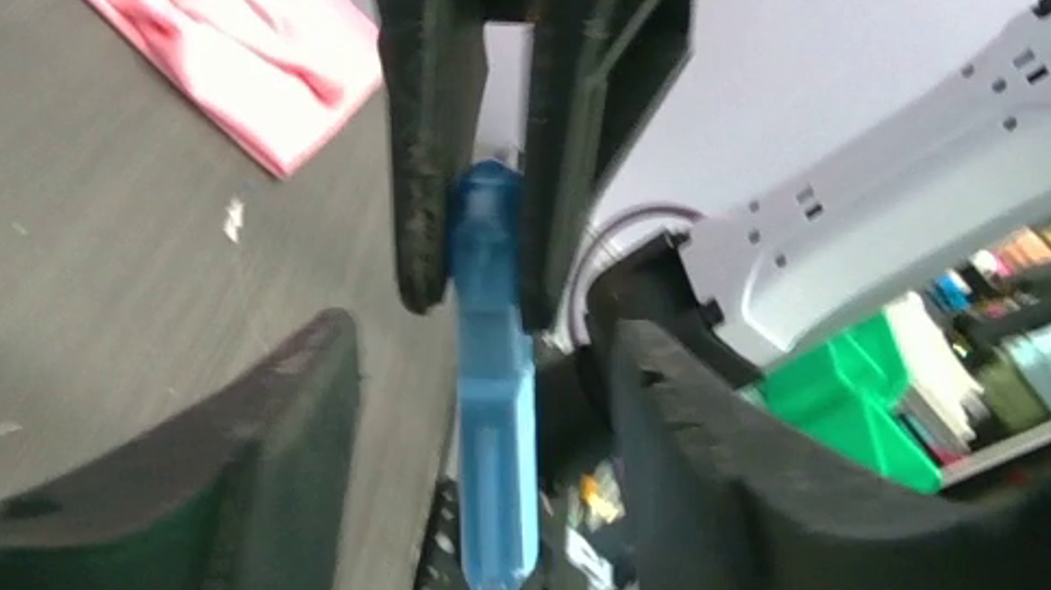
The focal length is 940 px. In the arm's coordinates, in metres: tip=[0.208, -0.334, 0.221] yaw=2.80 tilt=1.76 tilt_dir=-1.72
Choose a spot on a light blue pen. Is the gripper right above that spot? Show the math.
Light blue pen: pixel (495, 432)
Spot straight below the gripper: (484, 331)
Gap right in the image ≈ 0.014 m
Gap up in the image ≈ -0.004 m
Image right, in the arm's axes = (cos(yaw), sin(yaw)) = (cos(2.80), sin(2.80)) = (-0.942, 0.335)
Image up, in the arm's axes = (-sin(yaw), cos(yaw)) = (-0.335, -0.942)
Move = gap right * image right + gap up * image up = 0.014 * (-0.942, 0.335) + (-0.004) * (-0.335, -0.942) = (-0.012, 0.008) m
Goal = tip + move = (0.208, -0.334) + (-0.012, 0.008) = (0.196, -0.326) m
Length of the move = sqrt((-0.012)^2 + 0.008^2) = 0.014 m
Lined up (within 0.02 m)? 0.014 < 0.02, so yes
